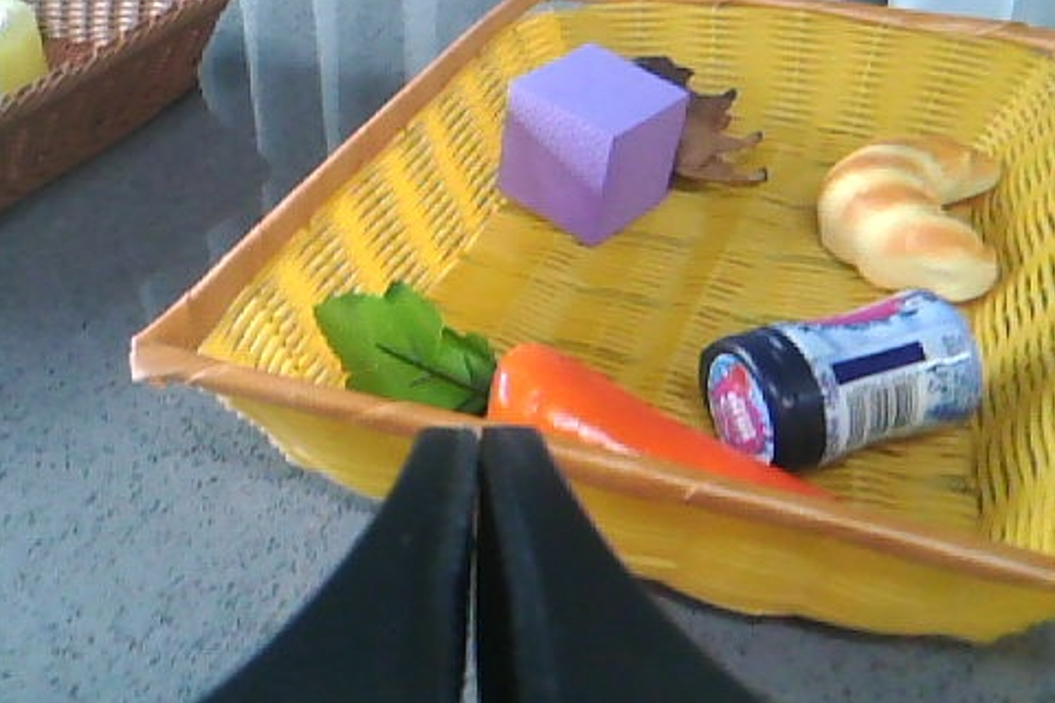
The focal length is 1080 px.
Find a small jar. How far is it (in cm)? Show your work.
Pixel: (798, 394)
Opposite edges: (713, 418), (975, 343)
Size in pixels = √((975 - 713)² + (418 - 343)²) = 273 px
Physical size ≈ 8.9 cm
Distance from the camera = focal length × physical size / size in pixels = 1080 × 8.9 / 273 = 35.2 cm
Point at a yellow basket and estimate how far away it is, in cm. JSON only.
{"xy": [1018, 519], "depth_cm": 32.8}
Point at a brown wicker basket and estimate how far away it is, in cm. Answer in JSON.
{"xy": [95, 3], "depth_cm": 70.1}
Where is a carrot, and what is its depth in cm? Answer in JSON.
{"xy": [543, 389], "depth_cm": 34.4}
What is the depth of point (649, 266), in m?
0.484
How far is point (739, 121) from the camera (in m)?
0.582
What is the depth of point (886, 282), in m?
0.448
